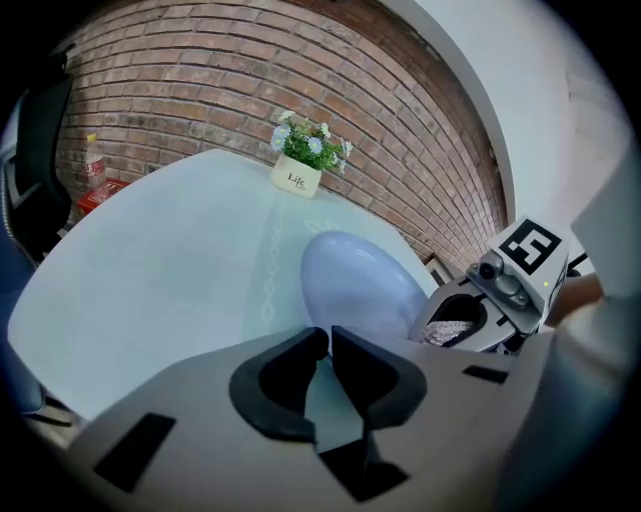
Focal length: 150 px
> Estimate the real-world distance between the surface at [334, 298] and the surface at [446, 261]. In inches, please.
48.5 inches
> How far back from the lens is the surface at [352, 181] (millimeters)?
525 millimeters
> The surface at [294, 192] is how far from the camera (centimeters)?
34.2 centimeters
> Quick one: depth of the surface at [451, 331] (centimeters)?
10.3 centimeters
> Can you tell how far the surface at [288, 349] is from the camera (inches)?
2.8 inches
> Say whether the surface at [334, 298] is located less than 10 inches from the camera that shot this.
Yes
